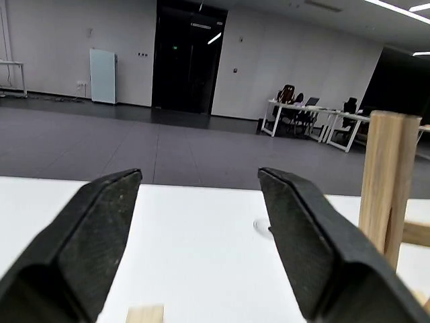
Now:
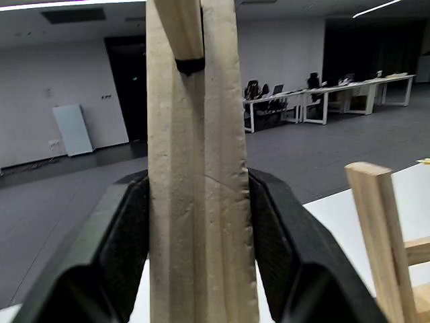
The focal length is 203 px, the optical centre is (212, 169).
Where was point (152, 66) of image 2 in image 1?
moved
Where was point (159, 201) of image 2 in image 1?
moved
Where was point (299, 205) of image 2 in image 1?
on the gripper
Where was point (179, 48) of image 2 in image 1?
moved
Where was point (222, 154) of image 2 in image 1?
moved
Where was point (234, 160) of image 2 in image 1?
moved
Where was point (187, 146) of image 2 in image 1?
moved
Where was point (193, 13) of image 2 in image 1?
moved
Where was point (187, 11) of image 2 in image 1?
moved
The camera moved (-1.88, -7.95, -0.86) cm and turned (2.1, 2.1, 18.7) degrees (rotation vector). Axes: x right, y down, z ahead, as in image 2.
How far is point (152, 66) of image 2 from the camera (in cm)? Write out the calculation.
Match in image 1: it moved, so can't triangulate
Depth: about 8.9 cm
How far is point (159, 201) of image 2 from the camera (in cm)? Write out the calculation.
Match in image 1: it moved, so can't triangulate
Depth: about 8.0 cm
